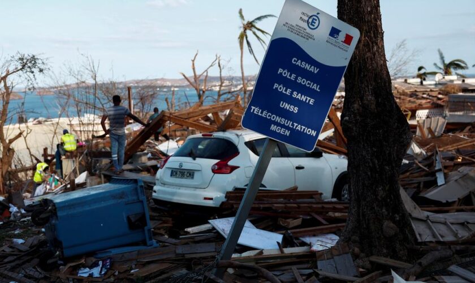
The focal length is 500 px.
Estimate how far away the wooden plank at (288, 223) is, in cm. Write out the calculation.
Endpoints: (277, 223), (301, 222)
Real size ~ 37.0 cm
Apparent size = sqrt((301 - 277)**2 + (223 - 222)**2) = 24 px
Distance = focal length * real size / apparent size = 500 * 37.0 / 24 = 770.8 cm
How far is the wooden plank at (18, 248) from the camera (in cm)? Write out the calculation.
Endpoints: (11, 244), (28, 250)
Real size ~ 29.9 cm
Apparent size = sqrt((28 - 11)**2 + (250 - 244)**2) = 18 px
Distance = focal length * real size / apparent size = 500 * 29.9 / 18 = 830.6 cm
